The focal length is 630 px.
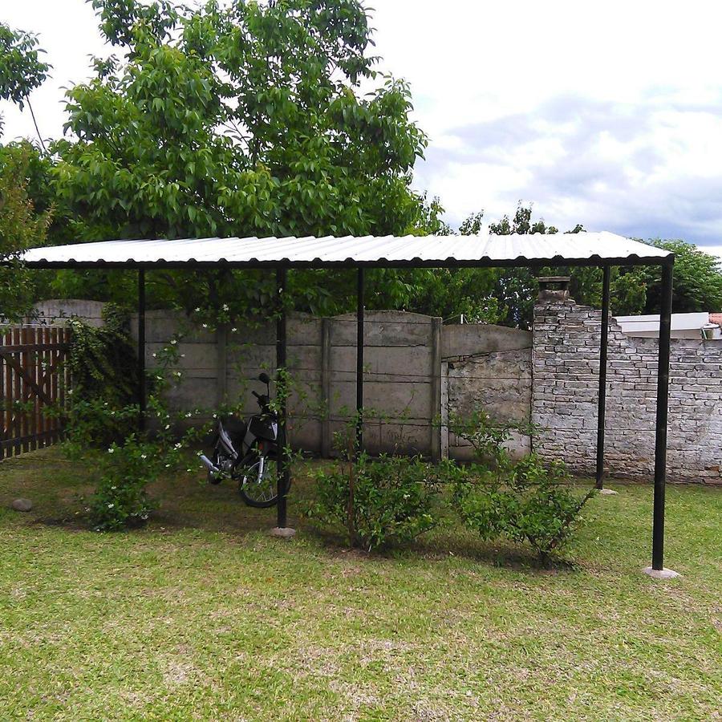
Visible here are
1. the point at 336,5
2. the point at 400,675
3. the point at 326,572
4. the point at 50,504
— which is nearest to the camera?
the point at 400,675

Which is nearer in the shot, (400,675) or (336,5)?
(400,675)

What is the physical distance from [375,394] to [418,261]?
327 centimetres

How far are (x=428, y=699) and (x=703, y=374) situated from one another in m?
4.86

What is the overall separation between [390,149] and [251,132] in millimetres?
1883

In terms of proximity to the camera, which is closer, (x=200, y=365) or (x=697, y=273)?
(x=200, y=365)

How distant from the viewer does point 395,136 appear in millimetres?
8312

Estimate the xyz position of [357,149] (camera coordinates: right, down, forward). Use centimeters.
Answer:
(-5, -285, 854)

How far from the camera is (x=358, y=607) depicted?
349 centimetres

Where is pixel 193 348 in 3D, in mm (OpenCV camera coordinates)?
(-1974, -147, 7461)

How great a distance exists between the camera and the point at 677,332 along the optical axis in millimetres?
12047

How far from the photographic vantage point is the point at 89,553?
4.21 m

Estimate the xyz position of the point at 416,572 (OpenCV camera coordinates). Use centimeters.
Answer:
(36, 135, 403)

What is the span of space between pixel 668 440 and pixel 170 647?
5.27 meters

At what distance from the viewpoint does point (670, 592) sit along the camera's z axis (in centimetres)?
376

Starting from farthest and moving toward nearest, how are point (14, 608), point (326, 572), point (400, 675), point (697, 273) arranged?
point (697, 273) → point (326, 572) → point (14, 608) → point (400, 675)

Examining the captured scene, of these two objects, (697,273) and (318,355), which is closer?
(318,355)

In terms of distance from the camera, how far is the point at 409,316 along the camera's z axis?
7.03 m

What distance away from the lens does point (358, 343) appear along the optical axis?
5.27 metres

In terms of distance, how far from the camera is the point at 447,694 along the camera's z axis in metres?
2.67

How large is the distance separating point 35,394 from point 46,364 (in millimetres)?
323

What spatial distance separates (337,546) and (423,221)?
6177 millimetres

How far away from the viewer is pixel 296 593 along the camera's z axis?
145 inches
